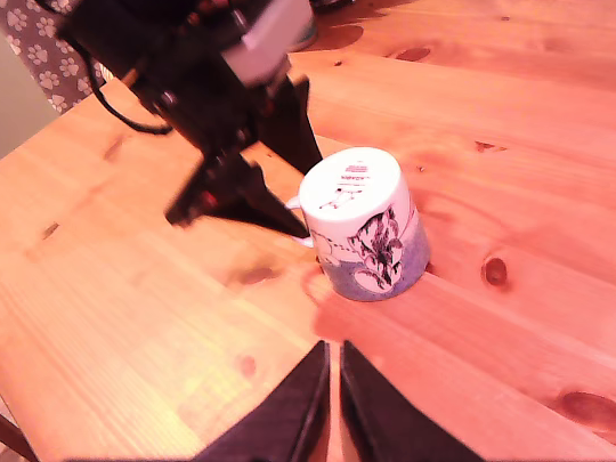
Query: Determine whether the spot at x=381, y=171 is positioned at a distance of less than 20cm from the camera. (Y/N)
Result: N.
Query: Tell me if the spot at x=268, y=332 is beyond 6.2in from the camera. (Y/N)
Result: Y.
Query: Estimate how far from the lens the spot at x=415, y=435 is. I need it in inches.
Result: 3.3in.
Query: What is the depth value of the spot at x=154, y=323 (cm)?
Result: 43.3cm.
